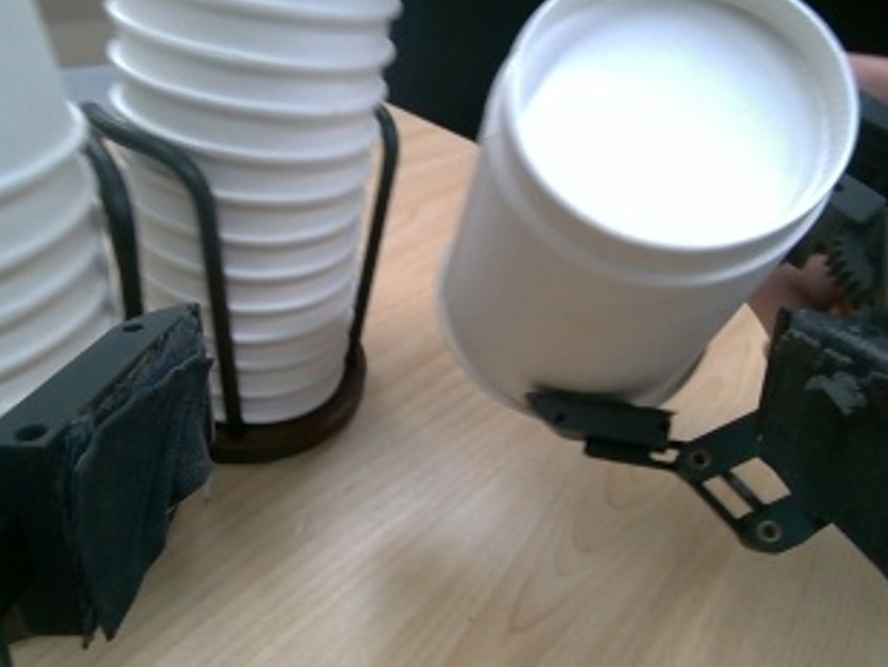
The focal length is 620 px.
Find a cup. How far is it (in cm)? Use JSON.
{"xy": [660, 196], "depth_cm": 12.8}
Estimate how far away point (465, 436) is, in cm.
28.2
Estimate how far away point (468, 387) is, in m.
0.307
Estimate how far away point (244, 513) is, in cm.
23.4
